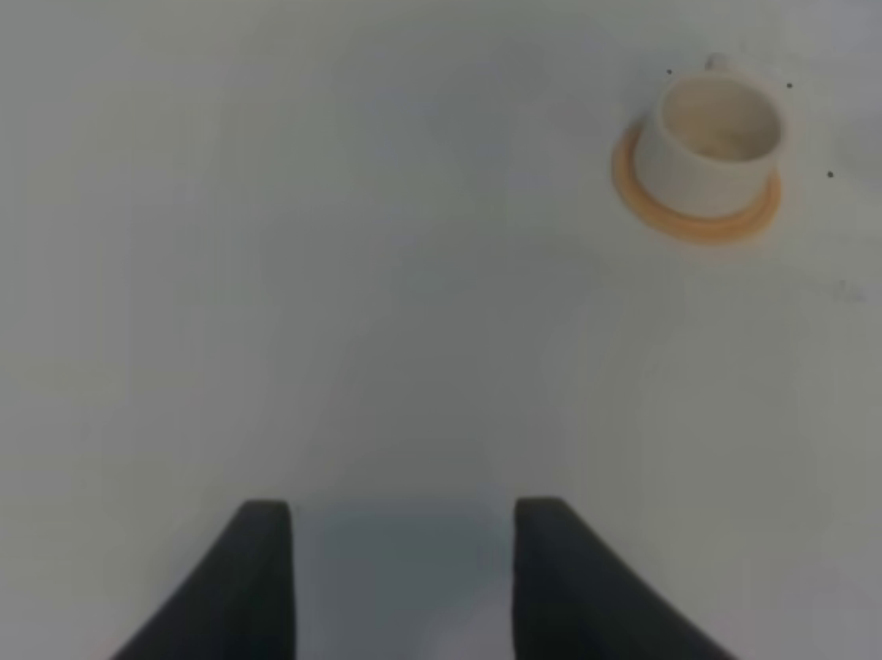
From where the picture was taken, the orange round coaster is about 0.41m away.
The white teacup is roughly 0.06m across.
